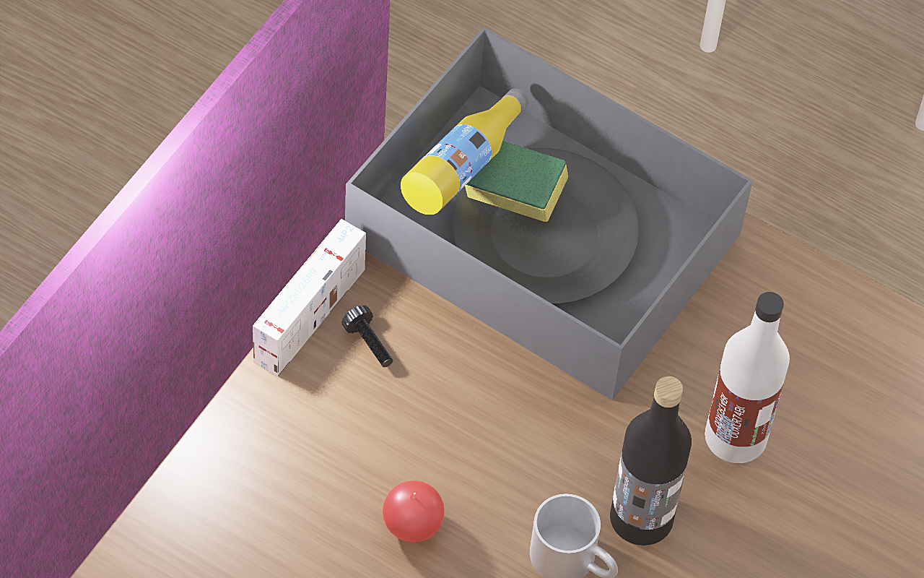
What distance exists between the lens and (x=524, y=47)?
4805 mm

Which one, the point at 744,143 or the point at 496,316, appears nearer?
the point at 496,316

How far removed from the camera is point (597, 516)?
3339 millimetres

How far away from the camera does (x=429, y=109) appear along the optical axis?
3.632m

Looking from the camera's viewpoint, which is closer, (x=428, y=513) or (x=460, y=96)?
(x=428, y=513)

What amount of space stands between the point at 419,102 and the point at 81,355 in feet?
1.737

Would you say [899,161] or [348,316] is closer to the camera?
[348,316]

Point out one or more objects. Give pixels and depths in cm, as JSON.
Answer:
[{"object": "bottle", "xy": [460, 154], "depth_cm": 352.6}, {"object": "mug", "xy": [568, 539], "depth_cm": 340.4}]

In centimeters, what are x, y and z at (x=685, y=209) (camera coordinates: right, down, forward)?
(28.3, -10.0, 366.5)

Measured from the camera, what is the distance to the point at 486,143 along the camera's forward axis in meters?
3.559

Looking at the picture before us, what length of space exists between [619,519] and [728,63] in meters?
1.581

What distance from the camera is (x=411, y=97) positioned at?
473.9 cm

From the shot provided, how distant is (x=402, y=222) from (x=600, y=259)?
0.270 m

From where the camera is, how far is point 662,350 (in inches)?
139.96

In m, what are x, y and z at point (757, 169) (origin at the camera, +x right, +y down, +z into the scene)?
(0.480, -0.194, 4.694)

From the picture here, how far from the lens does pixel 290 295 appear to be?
3471mm

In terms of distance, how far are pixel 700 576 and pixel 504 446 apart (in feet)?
0.932

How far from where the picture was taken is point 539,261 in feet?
11.838
